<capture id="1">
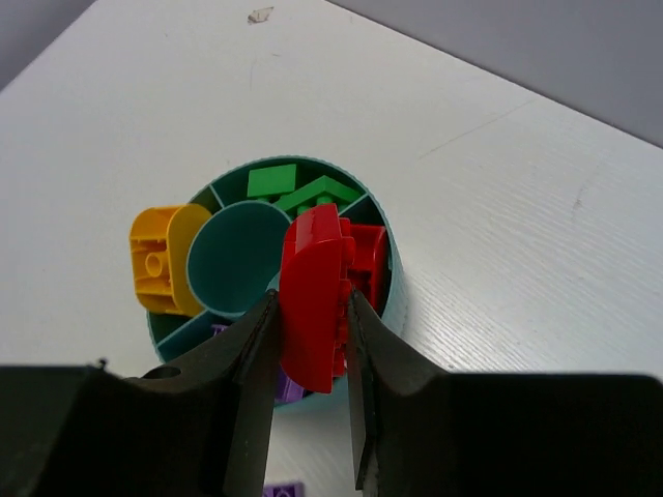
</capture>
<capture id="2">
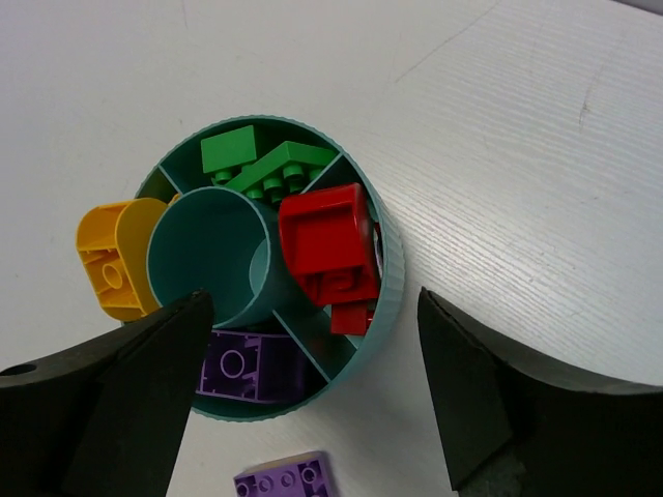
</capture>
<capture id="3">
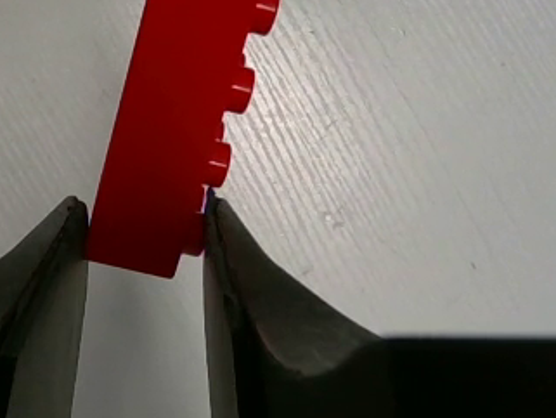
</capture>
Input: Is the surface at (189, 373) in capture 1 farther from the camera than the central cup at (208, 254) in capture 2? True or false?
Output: false
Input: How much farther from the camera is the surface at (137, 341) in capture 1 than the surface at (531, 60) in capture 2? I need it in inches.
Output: 3.4in
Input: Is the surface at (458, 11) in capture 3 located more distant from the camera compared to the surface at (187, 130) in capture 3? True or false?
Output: true
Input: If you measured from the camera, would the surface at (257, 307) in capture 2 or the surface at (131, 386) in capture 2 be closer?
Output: the surface at (131, 386) in capture 2
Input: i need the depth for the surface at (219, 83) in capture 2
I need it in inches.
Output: 13.0in
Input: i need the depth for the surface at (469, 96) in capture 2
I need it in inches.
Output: 10.5in
